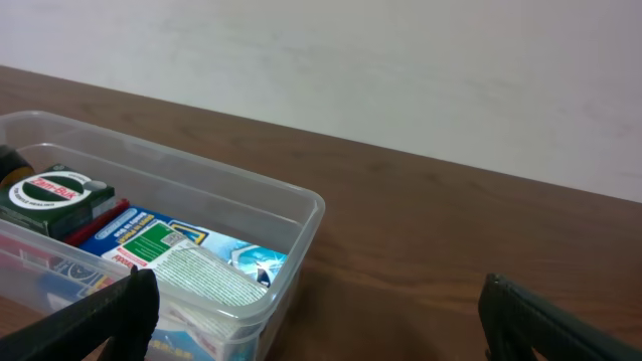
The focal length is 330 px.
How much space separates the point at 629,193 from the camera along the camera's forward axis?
566mm

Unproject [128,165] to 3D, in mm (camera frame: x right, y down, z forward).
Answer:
(-188, -15, 314)

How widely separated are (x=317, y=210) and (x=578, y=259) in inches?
14.44

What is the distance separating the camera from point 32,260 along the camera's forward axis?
0.209 m

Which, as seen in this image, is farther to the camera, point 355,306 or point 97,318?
point 355,306

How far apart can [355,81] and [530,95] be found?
0.283 meters

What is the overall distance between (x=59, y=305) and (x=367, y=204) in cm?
33.0

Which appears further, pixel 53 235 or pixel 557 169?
pixel 557 169

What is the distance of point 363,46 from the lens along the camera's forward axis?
0.536 metres

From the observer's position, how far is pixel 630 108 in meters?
0.505

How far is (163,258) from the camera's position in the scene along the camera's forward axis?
0.749 ft

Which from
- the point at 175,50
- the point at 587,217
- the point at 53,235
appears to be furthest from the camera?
the point at 175,50

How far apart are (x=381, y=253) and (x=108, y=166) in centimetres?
29.7

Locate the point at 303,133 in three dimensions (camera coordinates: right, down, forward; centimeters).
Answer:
(-3.2, -8.8, 60.5)

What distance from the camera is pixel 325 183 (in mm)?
467

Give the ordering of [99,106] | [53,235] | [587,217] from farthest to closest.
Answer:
[99,106] → [587,217] → [53,235]

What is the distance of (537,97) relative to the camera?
20.57 inches

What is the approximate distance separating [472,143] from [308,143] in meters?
0.290

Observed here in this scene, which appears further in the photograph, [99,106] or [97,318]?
[99,106]

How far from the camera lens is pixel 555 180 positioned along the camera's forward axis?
58.0 cm

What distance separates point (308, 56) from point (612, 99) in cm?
48.4

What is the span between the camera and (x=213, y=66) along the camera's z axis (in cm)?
60.3

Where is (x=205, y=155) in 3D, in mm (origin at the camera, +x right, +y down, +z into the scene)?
(-169, -37, 478)
